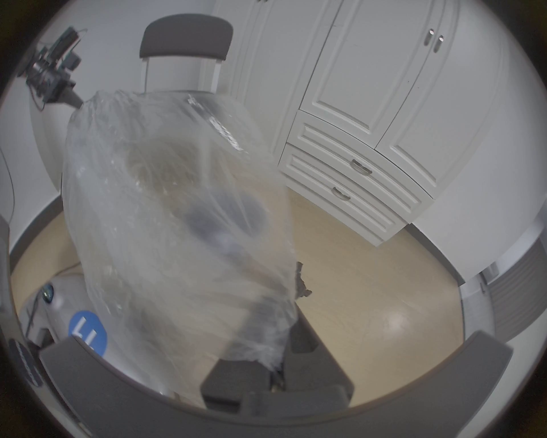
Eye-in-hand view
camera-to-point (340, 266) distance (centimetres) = 64.6
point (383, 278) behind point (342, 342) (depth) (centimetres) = 25.2
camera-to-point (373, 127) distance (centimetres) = 49.2
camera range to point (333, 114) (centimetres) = 54.5
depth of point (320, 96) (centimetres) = 52.4
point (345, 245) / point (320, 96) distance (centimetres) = 74.1
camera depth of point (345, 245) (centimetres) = 74.7
